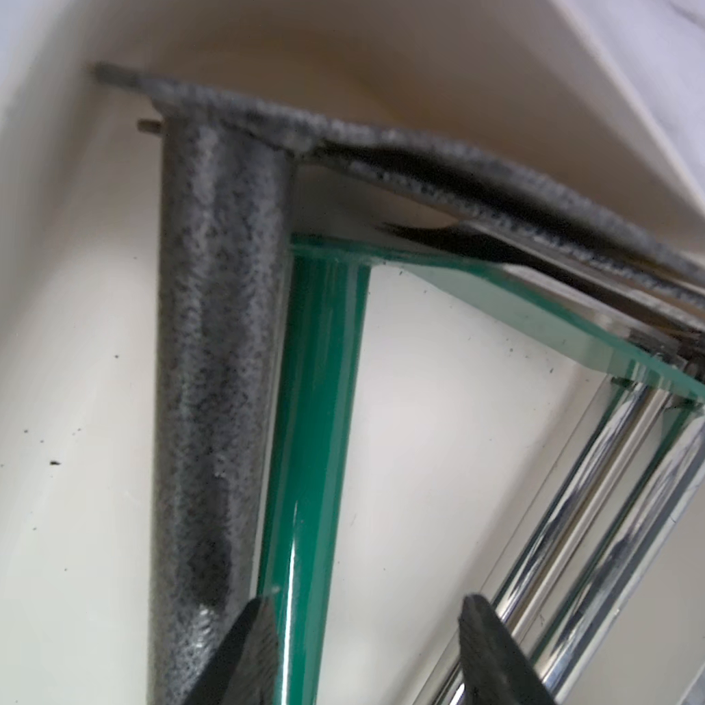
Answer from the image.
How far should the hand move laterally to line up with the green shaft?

My estimate is 13 millimetres to the left.

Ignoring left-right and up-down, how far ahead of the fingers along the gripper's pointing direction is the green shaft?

30 millimetres along the approach axis.

